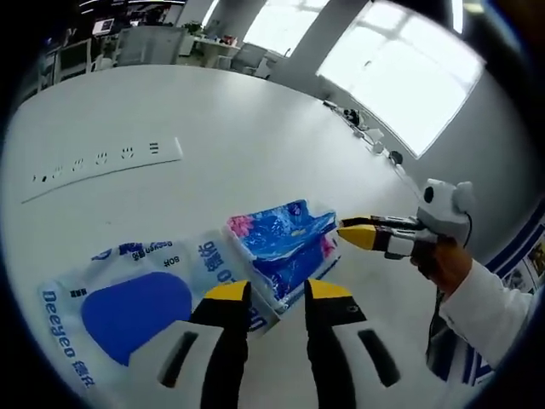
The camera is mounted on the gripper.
how far pixel (253, 72) from the blue floral-printed plastic packet seen at (285, 247)
I need it in millimeters. 2649 millimeters.
Depth ordering question: the white table seen at (255, 128) in front of the blue floral-printed plastic packet seen at (285, 247) relative to the camera? Answer yes or no. No.
Does pixel (253, 72) lie beyond 830 millimeters of the camera? Answer yes or no. Yes.
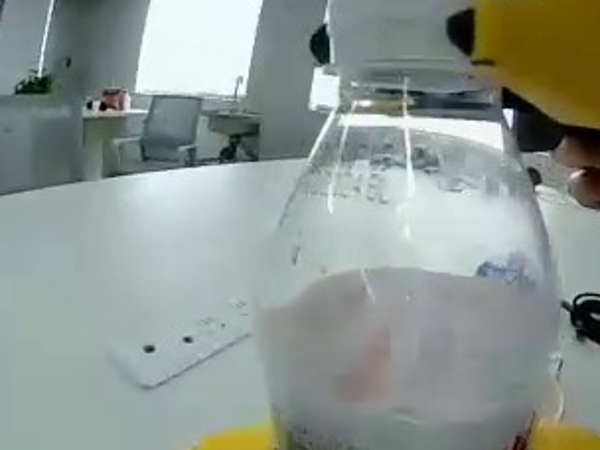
how far the cap seen at (407, 4) from the bottle seen at (407, 366)
I need it in millimeters. 55 millimeters.
Depth ordering question: pixel (200, 383) in front of the bottle seen at (407, 366) relative to the camera? Answer yes or no. No.
Does the cap seen at (407, 4) lie beyond 28 millimeters of the camera? Answer yes or no. Yes.
